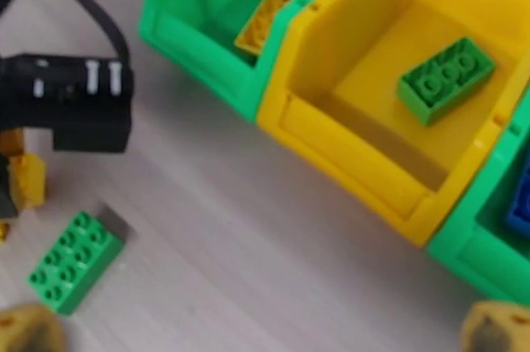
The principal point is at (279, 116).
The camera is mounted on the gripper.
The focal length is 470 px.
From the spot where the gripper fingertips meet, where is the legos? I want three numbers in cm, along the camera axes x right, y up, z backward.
[11.3, 6.9, -19.4]

